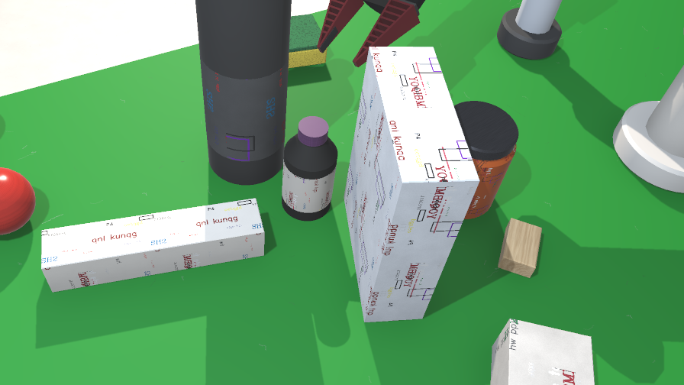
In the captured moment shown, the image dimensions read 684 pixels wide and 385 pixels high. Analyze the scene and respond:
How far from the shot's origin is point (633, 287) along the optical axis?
0.678 metres

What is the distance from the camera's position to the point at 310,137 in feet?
1.993

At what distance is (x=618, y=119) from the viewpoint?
85.7cm

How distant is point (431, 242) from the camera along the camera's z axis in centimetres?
52.0

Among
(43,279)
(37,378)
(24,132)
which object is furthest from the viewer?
(24,132)

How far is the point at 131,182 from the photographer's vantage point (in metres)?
0.698

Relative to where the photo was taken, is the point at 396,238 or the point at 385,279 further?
the point at 385,279

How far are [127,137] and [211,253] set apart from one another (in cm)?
21.1

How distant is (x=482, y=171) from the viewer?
64.5 centimetres

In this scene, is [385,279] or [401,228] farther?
[385,279]

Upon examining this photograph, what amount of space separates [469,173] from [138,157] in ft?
1.372

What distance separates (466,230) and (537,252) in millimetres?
80

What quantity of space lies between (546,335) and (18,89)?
161.2 cm

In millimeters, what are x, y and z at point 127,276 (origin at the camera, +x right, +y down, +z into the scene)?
(-211, 82, 614)

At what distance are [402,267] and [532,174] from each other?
304mm

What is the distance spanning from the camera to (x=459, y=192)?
47.2cm

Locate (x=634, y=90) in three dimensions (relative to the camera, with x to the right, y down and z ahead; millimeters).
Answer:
(423, -147, 903)

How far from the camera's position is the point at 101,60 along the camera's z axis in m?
1.813

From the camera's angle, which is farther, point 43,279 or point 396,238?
point 43,279

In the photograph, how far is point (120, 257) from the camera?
1.933ft

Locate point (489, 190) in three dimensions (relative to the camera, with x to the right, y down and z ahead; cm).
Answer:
(16.0, -0.2, 67.6)

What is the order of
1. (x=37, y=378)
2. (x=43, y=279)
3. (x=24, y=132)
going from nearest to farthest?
(x=37, y=378) < (x=43, y=279) < (x=24, y=132)

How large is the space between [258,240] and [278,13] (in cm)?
22.2
